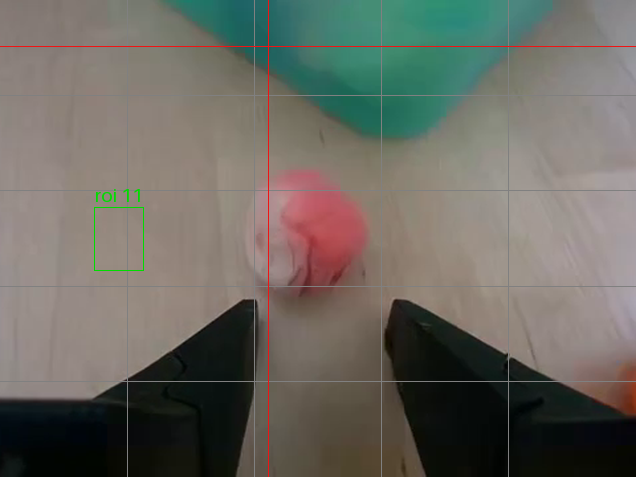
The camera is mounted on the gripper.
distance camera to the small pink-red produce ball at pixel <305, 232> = 10 cm
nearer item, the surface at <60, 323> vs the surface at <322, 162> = The surface at <60, 323>
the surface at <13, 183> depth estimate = 12 cm
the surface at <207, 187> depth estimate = 13 cm
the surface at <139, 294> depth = 11 cm
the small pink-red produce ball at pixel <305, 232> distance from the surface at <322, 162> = 4 cm
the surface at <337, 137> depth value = 14 cm
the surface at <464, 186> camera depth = 13 cm
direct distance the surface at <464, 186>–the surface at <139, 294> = 10 cm
